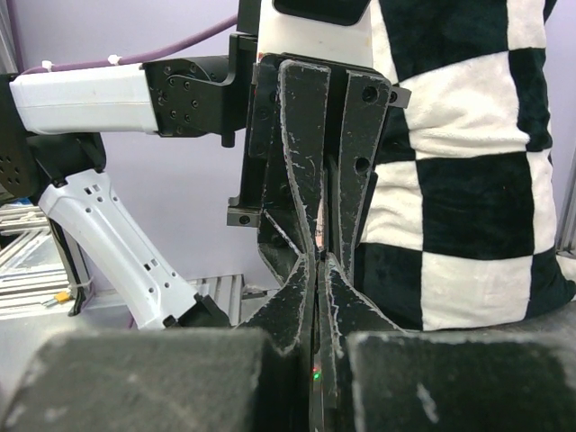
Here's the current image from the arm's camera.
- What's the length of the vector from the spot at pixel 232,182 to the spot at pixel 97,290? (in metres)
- Around 0.337 m.
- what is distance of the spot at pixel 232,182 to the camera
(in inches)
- The spot at pixel 232,182 sits about 29.1 in away.
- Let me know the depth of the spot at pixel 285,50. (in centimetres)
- 19.1 cm, roughly.
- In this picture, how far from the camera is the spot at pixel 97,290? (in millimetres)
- The spot at pixel 97,290 sits about 780 mm away.
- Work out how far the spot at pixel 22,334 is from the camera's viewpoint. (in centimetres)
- 69.4 cm, roughly.
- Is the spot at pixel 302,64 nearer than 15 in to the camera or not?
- Yes
